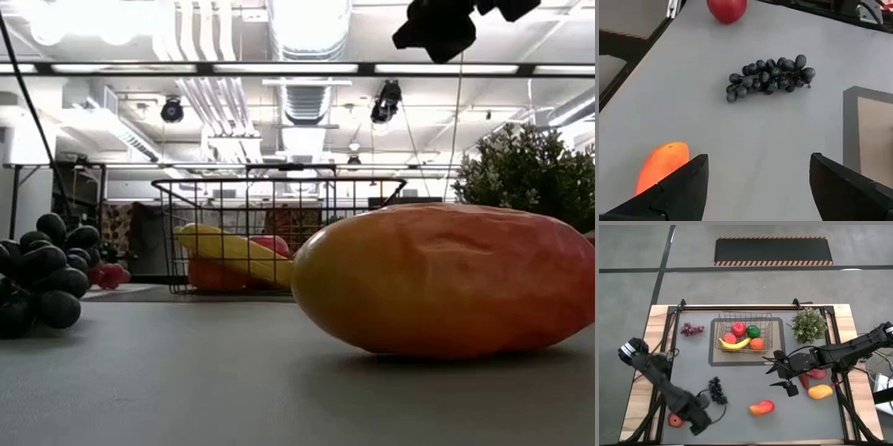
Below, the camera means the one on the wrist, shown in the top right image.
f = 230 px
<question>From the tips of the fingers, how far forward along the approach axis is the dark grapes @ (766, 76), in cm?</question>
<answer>27.3</answer>
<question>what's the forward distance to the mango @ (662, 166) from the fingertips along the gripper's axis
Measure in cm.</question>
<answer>12.7</answer>
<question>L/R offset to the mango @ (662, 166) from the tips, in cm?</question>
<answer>9.9 left</answer>
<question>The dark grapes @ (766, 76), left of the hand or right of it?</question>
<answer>right</answer>
